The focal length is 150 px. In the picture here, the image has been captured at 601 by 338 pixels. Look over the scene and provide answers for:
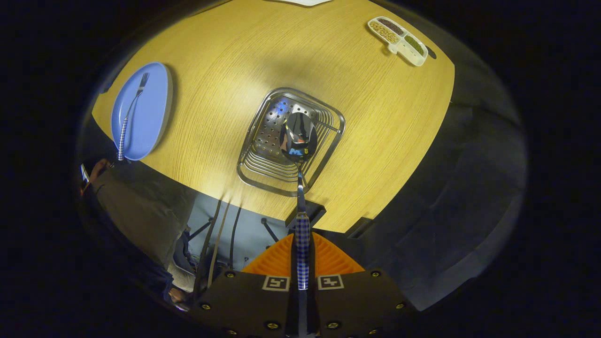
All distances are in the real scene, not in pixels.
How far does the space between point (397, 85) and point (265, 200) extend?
36.4 cm

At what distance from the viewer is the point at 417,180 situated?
35.7 cm

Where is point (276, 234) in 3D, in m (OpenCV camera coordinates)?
(-0.279, 0.682, 1.408)

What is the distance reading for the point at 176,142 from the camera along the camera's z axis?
7.48 inches

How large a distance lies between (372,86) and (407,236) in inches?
25.10

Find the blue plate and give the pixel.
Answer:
[155,112]

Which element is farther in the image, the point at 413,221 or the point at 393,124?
the point at 413,221

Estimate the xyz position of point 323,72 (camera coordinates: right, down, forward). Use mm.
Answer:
(28, -175, 180)

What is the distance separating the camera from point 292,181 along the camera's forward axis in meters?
0.272

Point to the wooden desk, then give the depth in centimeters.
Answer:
(225, 70), 15.0 centimeters

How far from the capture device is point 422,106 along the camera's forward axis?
228mm

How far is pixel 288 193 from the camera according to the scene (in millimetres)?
283

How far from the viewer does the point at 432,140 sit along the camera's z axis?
0.902 feet

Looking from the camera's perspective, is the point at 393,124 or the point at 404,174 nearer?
the point at 393,124

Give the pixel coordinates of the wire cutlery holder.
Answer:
(263,160)

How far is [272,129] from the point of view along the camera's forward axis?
0.701ft

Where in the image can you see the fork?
(122, 136)

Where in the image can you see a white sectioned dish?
(399, 39)

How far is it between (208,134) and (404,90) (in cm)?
36.5

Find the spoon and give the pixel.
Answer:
(299, 141)

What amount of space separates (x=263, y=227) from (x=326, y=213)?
1205 mm

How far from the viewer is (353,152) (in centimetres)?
26.1

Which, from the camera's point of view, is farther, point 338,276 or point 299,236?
point 299,236
